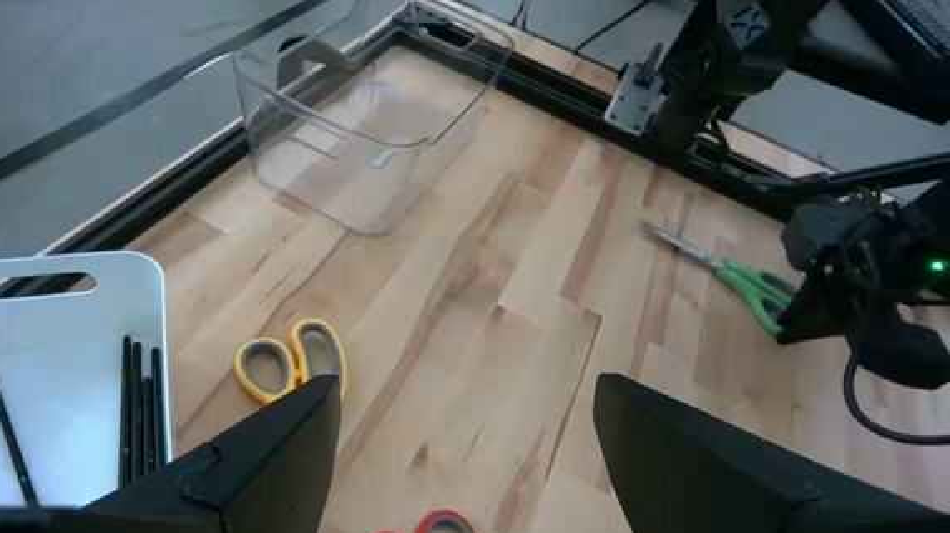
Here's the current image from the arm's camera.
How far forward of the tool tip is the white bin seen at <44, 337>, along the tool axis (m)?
0.216 meters
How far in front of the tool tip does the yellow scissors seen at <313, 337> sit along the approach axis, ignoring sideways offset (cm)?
26.8 centimeters
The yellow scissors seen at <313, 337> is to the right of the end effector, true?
no
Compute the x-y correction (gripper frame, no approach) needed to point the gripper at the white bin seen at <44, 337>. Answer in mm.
left 254 millimeters; down 84 millimeters
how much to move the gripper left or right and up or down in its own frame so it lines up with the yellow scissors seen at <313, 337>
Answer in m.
left 0.092 meters; down 0.106 meters
